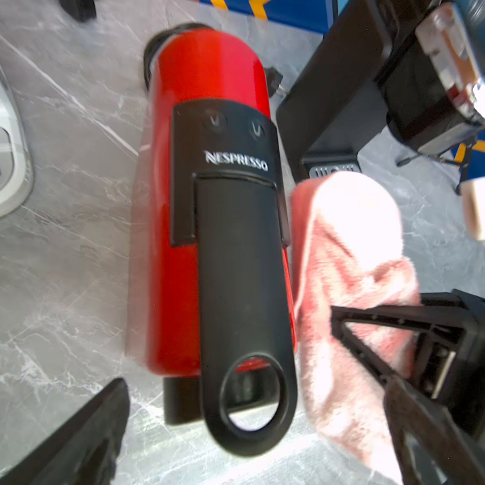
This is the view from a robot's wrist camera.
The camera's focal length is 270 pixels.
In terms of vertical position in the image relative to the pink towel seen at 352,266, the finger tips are further down.
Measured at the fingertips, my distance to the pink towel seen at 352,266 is 93 millimeters.
